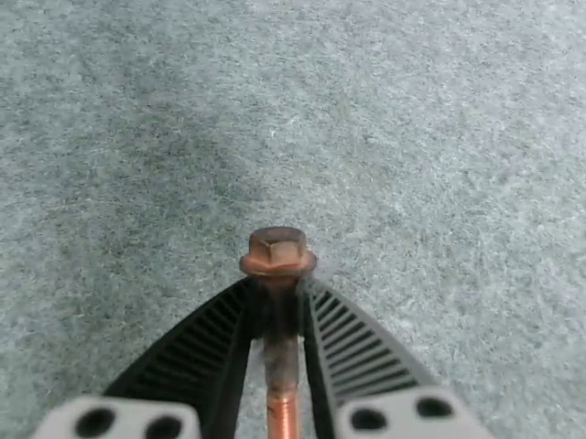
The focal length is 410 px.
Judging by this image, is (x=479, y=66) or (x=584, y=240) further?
(x=479, y=66)

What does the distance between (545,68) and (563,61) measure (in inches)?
0.79

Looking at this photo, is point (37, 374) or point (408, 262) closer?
point (37, 374)

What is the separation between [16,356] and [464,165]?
27.1cm

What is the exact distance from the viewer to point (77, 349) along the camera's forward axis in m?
0.199

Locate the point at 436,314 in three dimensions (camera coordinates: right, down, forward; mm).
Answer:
(80, 53, 231)

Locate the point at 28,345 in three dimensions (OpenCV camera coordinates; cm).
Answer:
(-12.5, 6.0, 19.6)

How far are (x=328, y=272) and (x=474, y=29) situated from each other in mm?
224

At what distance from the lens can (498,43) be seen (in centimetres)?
31.1

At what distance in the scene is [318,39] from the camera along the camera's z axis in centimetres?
28.5

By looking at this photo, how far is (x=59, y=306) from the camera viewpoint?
0.204m

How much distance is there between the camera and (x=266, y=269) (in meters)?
0.119

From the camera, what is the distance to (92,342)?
201mm

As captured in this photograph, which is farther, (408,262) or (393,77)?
(393,77)

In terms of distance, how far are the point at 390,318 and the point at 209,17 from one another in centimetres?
22.4

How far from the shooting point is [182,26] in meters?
0.270

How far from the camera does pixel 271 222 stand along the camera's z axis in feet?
0.771

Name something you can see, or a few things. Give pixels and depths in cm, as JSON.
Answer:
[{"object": "held bolt", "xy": [276, 261], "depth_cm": 11.9}]
